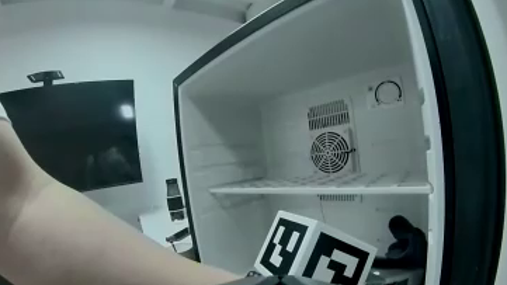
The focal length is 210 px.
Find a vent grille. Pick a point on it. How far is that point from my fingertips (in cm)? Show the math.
Where the fingertips would meet: pixel (269, 272), depth ≈ 10.7 cm
Vent grille: pixel (326, 115), depth ≈ 41.4 cm
Ahead = object depth - fingertip depth = 41.4 - 10.7 = 30.7 cm
Right of the fingertips ≈ 9.4 cm
Down from the fingertips ≈ -16.7 cm
Total distance = sqrt(ahead^2 + right^2 + down^2) = sqrt(30.7^2 + 9.4^2 + (-16.7)^2) = 36.2 cm
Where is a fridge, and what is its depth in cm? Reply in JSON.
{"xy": [388, 108], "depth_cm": 33.9}
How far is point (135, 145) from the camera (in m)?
1.27
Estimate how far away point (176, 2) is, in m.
1.75
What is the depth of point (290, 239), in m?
0.18
